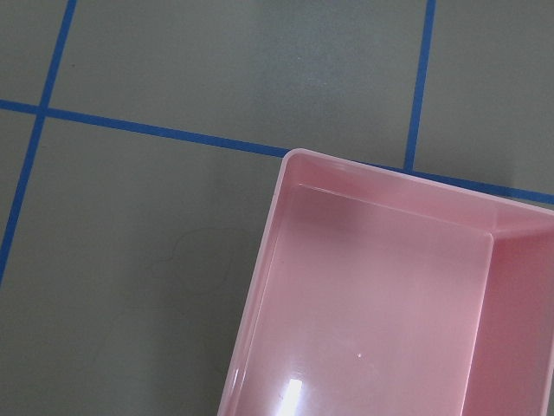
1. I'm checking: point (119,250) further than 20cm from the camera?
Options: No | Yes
Yes
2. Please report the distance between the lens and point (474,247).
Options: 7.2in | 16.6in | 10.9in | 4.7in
16.6in
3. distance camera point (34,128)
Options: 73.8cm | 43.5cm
43.5cm
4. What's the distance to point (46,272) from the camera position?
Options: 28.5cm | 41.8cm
41.8cm
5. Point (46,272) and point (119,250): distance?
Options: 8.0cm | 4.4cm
8.0cm
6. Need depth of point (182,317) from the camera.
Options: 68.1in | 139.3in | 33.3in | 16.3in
16.3in
